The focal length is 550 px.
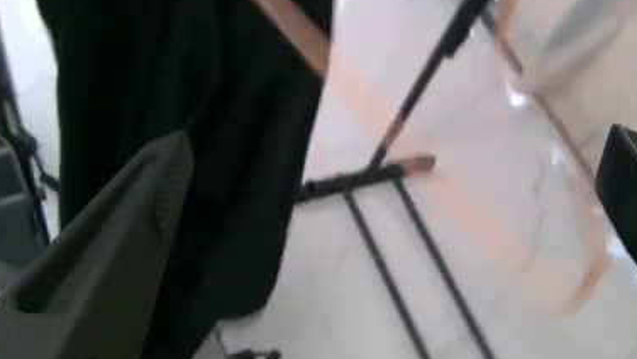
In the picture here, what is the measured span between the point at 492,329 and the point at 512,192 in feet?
1.329

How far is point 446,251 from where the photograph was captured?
1.314m

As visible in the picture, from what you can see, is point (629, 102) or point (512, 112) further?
point (512, 112)

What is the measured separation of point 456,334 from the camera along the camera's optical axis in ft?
3.965

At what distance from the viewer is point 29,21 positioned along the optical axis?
4.332 ft

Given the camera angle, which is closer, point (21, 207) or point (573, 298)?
point (21, 207)

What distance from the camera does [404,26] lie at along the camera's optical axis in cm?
170.1

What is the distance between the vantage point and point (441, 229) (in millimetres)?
1345

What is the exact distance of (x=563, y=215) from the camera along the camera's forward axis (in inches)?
57.85

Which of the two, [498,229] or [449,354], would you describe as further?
[498,229]

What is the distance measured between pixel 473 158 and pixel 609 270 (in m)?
0.463

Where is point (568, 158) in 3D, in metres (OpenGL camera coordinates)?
(0.741, 0.063, -1.579)

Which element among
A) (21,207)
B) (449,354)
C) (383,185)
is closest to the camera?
(21,207)

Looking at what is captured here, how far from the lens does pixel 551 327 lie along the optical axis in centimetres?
128.0

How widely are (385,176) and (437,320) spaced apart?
36.7 centimetres

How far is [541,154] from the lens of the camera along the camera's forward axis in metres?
1.567

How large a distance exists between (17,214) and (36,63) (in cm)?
108.1

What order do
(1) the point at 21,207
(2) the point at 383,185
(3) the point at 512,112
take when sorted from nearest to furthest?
(1) the point at 21,207, (2) the point at 383,185, (3) the point at 512,112

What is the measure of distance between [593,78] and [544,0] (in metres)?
0.278

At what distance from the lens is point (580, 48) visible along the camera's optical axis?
1504 millimetres

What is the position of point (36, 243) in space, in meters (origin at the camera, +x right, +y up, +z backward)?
(-0.166, -0.037, -0.335)

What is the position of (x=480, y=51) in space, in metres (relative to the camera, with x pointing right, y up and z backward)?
(0.525, 0.416, -1.737)

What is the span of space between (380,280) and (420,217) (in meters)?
0.209
